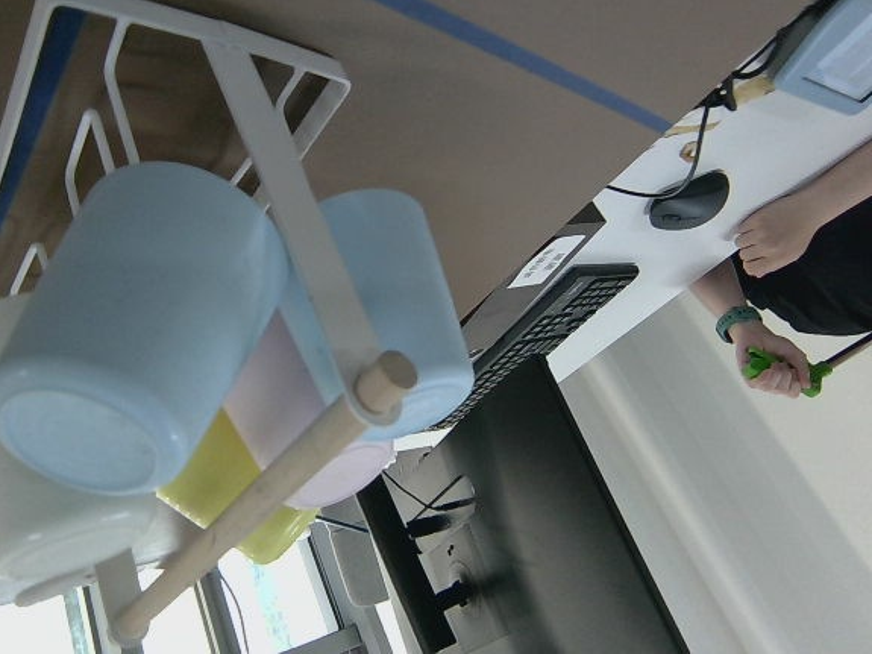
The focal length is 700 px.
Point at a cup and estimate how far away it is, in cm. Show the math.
Location: (155, 298)
Opposite edges: (53, 478), (222, 179)
Apparent size = √((222 − 53)² + (478 − 179)²) = 343 px
Actual size ≈ 10.1 cm
Distance from the camera = focal length × actual size ÷ apparent size = 700 × 10.1 ÷ 343 = 20.6 cm
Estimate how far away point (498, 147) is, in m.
0.434
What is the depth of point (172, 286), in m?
0.195
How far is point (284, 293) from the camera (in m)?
0.286
